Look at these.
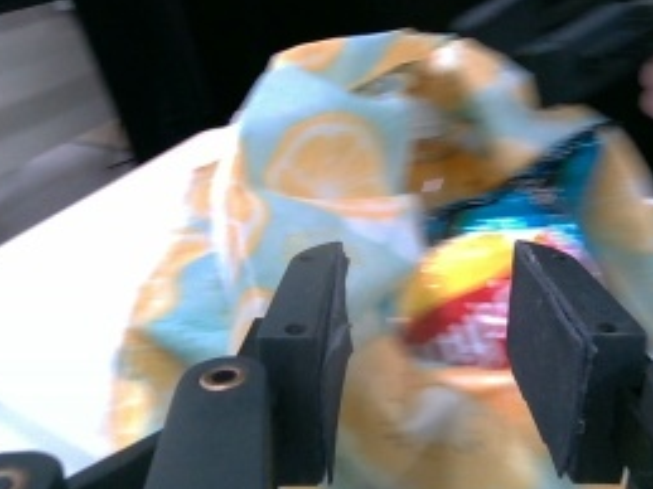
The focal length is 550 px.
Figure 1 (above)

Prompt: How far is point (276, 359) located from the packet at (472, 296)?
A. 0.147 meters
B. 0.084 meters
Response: B.

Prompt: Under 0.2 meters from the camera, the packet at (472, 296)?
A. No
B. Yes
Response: B.

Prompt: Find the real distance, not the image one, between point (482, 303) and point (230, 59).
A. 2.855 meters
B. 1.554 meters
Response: B.

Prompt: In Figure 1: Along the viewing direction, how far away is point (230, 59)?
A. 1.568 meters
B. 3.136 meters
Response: A.

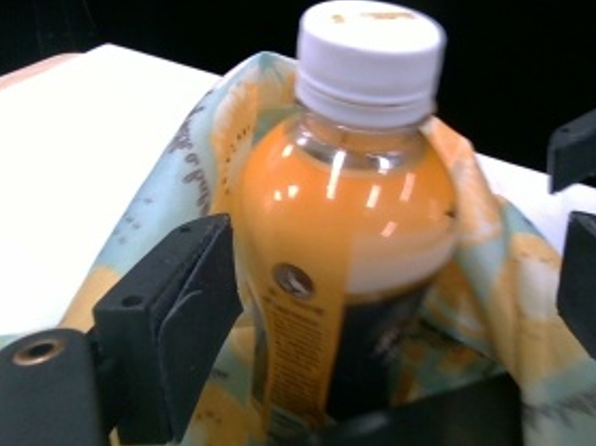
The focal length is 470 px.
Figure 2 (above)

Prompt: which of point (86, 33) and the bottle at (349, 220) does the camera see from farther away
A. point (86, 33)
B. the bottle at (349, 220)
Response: A.

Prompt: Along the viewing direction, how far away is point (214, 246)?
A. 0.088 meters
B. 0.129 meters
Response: A.

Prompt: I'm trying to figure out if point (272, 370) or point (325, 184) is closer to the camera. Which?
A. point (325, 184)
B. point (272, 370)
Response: A.

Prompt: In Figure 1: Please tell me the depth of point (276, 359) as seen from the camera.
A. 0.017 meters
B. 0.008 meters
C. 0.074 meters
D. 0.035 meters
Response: C.

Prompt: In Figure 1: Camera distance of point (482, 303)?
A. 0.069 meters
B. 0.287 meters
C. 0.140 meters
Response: C.

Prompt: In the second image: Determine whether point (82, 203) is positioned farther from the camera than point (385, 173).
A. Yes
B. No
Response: A.

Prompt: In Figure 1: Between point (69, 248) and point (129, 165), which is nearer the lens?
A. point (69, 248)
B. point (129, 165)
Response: A.

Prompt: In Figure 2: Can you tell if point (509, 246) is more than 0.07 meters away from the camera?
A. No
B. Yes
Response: B.

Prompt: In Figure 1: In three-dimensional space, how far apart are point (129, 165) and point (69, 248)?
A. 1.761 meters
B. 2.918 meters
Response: A.

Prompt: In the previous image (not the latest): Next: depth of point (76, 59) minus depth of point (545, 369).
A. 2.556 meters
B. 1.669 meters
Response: B.

